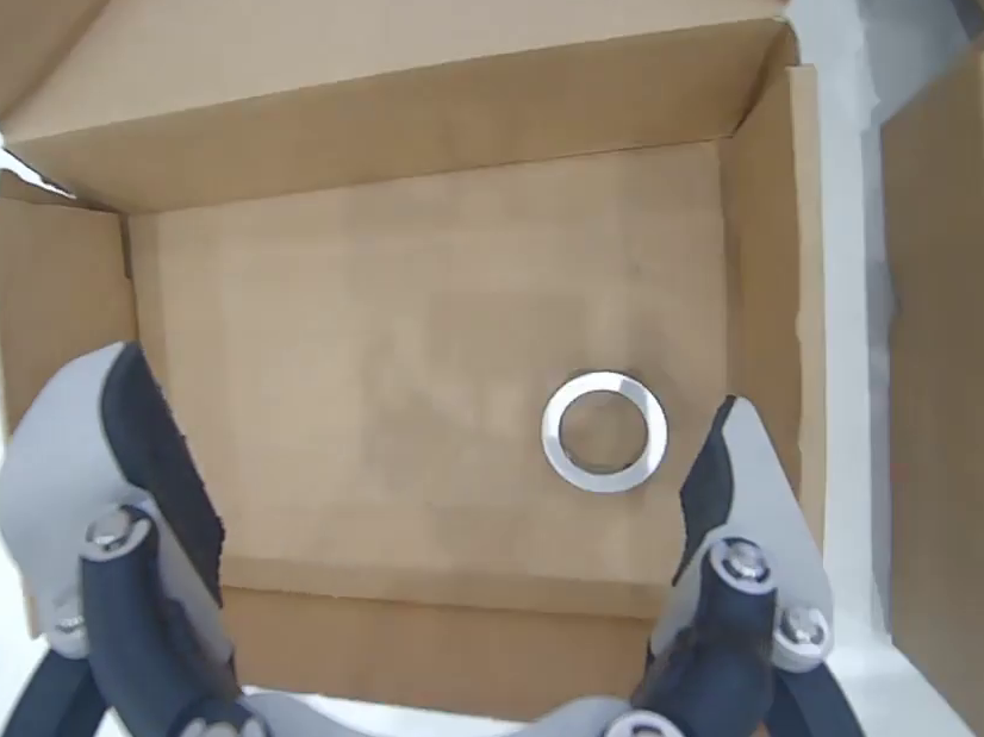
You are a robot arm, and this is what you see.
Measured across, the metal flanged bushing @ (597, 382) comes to 0.05 m.
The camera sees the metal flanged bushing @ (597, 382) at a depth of 0.23 m.
